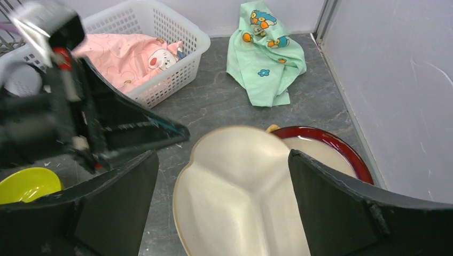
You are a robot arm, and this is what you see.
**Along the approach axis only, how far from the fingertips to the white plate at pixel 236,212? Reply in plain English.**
In the pointing direction, the distance still to close between the jaws and the white plate at pixel 236,212 is 1 in.

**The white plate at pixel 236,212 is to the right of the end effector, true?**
yep

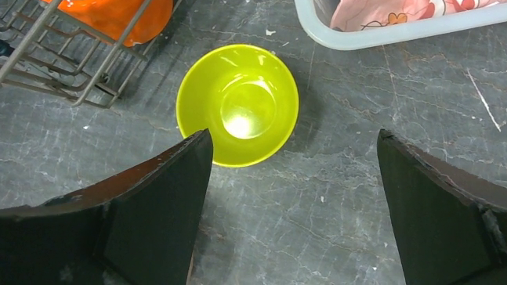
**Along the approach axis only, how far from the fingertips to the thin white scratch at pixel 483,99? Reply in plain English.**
In the pointing direction, the distance still to close between the jaws and the thin white scratch at pixel 483,99 is 5 in.

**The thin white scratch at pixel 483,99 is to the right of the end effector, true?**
yep

